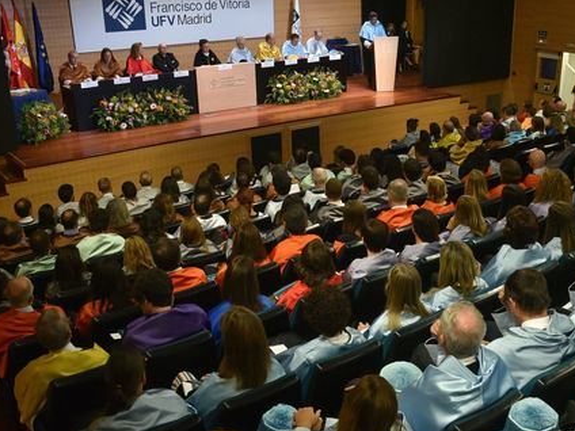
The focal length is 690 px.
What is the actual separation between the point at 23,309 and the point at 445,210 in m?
3.49

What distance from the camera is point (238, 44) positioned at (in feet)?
41.2

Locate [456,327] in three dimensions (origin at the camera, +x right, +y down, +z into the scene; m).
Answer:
(0.74, 0.49, 2.92)

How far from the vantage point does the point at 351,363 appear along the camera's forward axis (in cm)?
343

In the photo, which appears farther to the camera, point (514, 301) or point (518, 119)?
point (518, 119)

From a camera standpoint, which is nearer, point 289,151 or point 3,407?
point 3,407

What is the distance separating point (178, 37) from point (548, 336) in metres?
10.9

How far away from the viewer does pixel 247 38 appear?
45.1 feet

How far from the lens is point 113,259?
493 cm

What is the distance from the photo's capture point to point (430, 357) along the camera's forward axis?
3.46 m

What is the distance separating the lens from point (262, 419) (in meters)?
3.10

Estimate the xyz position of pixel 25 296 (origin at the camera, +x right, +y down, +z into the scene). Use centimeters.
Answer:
(-159, 50, 440)

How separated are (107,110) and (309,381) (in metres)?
7.92

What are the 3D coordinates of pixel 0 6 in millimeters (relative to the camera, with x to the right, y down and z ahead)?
(-4210, -3083, 11073)

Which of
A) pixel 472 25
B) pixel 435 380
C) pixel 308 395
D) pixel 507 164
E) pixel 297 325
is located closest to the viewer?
pixel 435 380

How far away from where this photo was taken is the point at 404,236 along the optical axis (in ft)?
18.0

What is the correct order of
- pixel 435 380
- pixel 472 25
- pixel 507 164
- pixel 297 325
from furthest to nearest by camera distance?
pixel 472 25 > pixel 507 164 > pixel 297 325 > pixel 435 380

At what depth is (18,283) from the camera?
4391 mm

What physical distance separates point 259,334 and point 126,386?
0.62 meters

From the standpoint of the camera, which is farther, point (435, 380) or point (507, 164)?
point (507, 164)

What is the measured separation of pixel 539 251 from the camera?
4.57 m

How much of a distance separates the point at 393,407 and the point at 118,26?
437 inches

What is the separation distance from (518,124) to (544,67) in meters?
4.69
